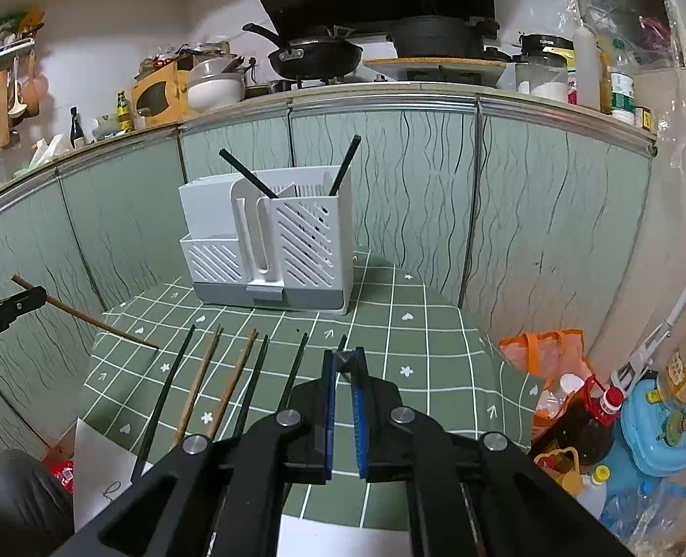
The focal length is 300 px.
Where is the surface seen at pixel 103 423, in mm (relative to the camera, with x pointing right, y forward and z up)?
(-282, 236, -168)

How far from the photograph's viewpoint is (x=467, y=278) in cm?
68.5

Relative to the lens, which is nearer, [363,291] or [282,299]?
[282,299]

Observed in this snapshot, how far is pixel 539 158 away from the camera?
1.582ft

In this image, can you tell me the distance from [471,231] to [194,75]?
94.3 cm

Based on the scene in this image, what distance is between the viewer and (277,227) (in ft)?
1.14

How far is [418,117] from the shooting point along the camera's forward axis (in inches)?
22.05

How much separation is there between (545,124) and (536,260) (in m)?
0.31

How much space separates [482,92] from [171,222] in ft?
3.21

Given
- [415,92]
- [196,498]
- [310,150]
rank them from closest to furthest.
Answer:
[196,498] → [415,92] → [310,150]

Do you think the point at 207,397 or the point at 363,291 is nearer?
the point at 207,397

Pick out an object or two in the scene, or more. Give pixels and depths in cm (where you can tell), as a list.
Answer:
- black chopstick (343, 355)
- orange bag (547, 351): 54.0 cm
- blue container (659, 429)
- white utensil holder (270, 249): 37.4 cm

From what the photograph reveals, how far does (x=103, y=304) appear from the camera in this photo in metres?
0.68

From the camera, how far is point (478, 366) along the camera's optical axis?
296 millimetres

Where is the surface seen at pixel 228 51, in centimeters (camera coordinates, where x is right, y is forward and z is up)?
(-58.6, 114.0, 118.6)

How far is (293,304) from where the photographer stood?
1.330 ft

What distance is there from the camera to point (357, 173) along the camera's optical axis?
0.68 metres

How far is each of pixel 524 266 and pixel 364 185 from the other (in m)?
0.42
